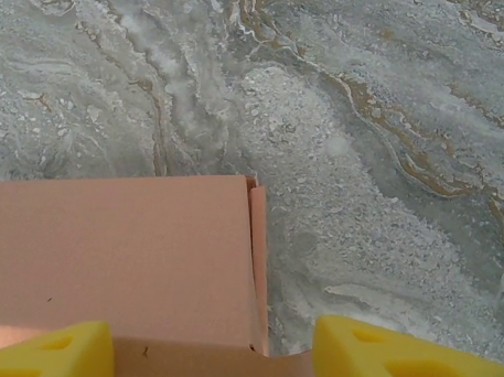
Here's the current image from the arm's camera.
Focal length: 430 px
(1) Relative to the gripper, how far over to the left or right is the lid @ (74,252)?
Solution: Left: 4.0 cm.
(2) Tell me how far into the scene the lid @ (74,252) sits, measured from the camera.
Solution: Roughly 12.7 cm.
